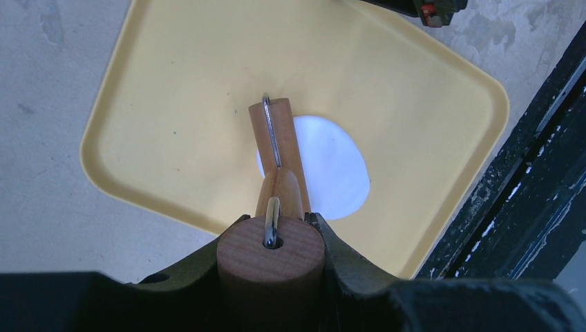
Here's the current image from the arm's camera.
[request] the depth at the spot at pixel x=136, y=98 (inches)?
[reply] 8.8 inches
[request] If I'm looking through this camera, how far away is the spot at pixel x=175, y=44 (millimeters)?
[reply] 218 millimeters
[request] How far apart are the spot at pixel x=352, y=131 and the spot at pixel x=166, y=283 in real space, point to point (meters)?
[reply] 0.211 meters
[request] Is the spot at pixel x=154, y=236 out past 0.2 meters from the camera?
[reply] Yes
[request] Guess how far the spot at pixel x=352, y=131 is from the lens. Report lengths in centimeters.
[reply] 25.4 centimeters
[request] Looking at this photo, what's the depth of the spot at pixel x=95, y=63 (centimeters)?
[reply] 21.4 centimeters
